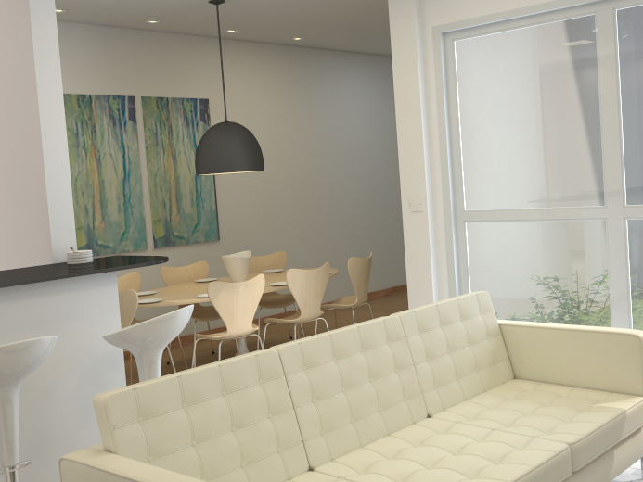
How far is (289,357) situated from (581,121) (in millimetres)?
3204

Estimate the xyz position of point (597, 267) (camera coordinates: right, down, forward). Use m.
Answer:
(1.92, 0.18, 5.59)

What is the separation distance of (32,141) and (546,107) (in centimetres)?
340

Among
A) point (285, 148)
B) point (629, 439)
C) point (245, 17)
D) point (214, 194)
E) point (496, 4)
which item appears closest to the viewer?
point (629, 439)

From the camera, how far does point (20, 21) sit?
481cm

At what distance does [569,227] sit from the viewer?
571 cm

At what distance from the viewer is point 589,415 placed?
366 cm

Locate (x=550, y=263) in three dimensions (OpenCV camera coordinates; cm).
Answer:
(165, 16, 584)

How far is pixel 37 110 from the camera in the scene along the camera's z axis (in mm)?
4782

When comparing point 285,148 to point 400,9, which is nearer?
point 400,9

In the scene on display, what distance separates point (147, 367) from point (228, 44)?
18.4 ft

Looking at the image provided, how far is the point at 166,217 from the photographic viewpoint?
8370mm

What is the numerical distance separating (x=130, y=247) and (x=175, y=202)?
2.28 feet

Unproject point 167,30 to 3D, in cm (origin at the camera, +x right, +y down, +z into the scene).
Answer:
(-154, -212, 832)

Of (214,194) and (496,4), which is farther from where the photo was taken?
(214,194)

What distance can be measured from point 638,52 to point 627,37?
13 centimetres

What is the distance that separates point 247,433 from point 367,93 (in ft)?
26.3

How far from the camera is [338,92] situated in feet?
33.5

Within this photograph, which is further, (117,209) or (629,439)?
(117,209)

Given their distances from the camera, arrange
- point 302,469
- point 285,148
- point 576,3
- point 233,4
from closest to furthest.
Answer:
point 302,469, point 576,3, point 233,4, point 285,148

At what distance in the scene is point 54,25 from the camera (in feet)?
15.9

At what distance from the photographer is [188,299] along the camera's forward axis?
6.53 metres

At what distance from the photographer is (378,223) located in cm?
1077
